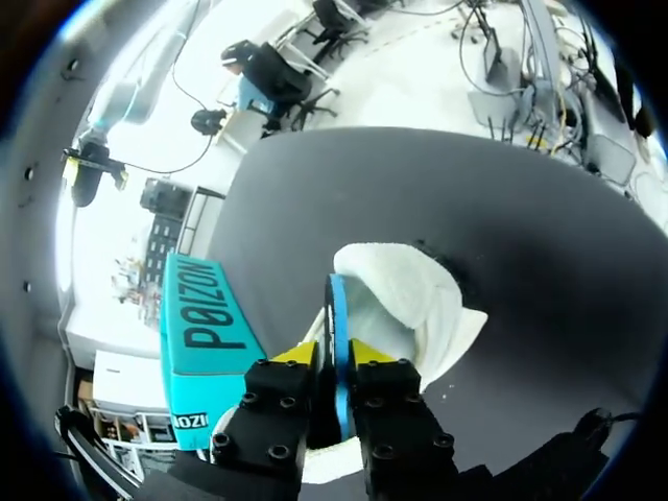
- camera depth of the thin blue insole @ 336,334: 0.11 metres
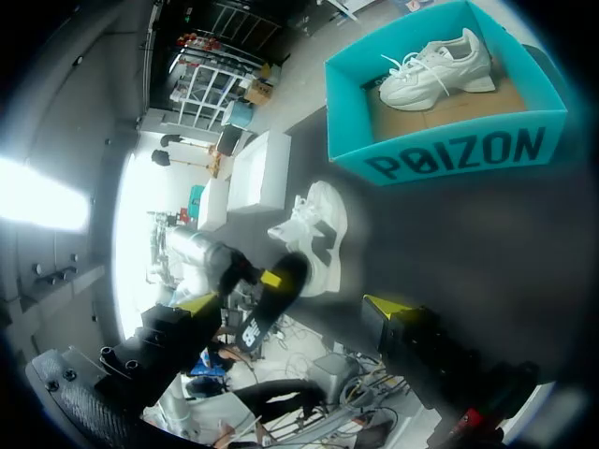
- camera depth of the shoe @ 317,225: 0.45 metres
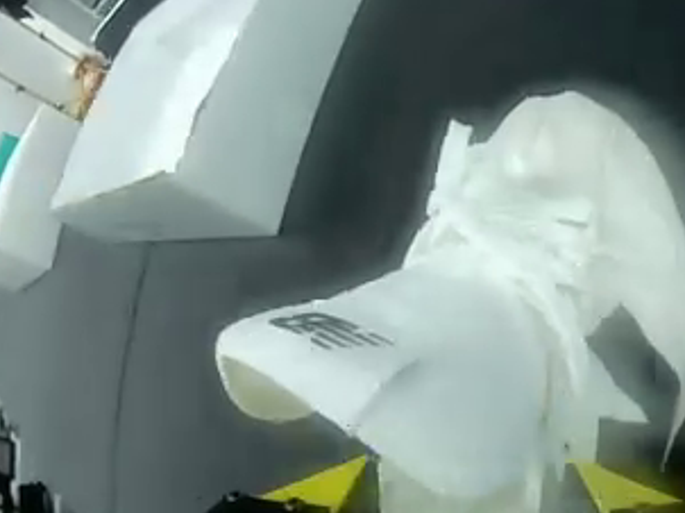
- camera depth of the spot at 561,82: 0.25 metres
